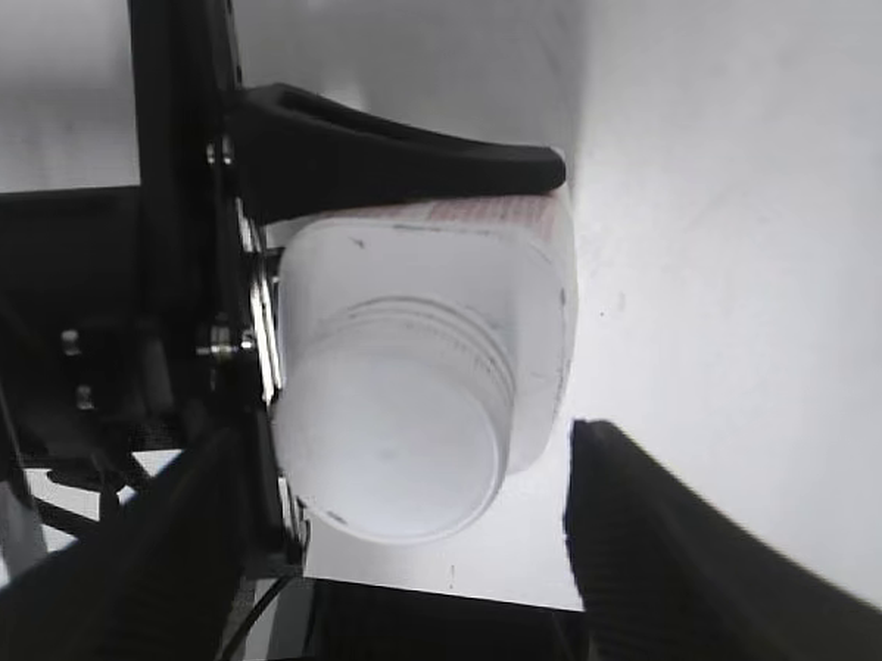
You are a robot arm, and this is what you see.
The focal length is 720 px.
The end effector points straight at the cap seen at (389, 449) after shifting 0.3 cm left and 0.9 cm up.
